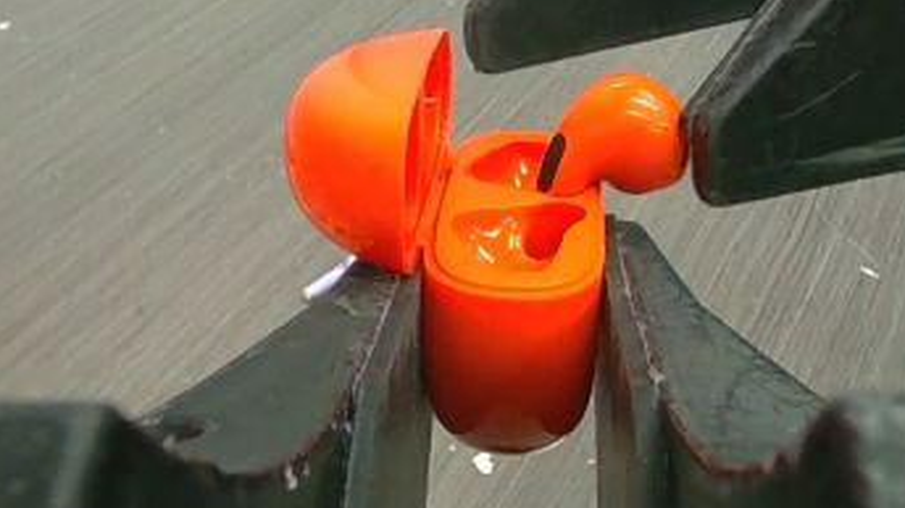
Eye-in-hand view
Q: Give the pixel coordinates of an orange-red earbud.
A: (x=616, y=132)
